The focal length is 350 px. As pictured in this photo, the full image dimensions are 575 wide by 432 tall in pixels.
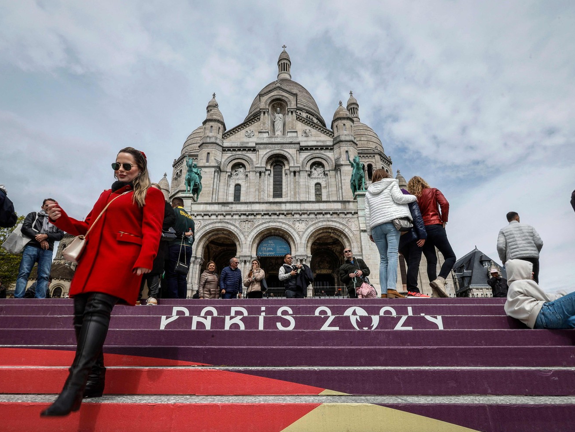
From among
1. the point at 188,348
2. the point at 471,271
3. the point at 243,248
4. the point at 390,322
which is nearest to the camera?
the point at 188,348

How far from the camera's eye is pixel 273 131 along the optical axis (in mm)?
27146

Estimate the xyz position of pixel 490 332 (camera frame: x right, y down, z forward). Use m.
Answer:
(2.07, 1.19, 3.60)

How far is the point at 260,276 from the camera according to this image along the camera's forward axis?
861 cm

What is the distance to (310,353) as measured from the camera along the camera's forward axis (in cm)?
322

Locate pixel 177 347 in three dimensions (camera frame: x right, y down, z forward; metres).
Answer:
(-1.03, 1.23, 3.27)

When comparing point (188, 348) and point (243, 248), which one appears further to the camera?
point (243, 248)

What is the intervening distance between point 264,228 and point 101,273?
17708mm

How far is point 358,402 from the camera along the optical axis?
2426 millimetres

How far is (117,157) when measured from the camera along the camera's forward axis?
2.96 meters

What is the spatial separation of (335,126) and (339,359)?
24634mm

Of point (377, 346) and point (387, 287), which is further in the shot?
point (387, 287)

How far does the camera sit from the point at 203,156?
24758 mm

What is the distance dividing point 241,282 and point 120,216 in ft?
19.9

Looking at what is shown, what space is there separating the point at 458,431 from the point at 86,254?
2.86 metres

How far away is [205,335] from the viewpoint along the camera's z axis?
3.69 m

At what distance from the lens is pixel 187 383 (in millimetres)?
2771

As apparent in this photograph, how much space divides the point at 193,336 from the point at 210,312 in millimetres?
1279

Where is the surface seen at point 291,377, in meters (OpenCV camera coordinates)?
(0.03, 1.28, 2.79)

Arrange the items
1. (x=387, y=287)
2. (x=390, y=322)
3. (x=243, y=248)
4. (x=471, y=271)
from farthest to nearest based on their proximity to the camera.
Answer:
(x=471, y=271)
(x=243, y=248)
(x=387, y=287)
(x=390, y=322)

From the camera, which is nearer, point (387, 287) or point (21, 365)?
point (21, 365)

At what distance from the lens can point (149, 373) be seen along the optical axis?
276 cm

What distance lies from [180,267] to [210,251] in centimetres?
1622
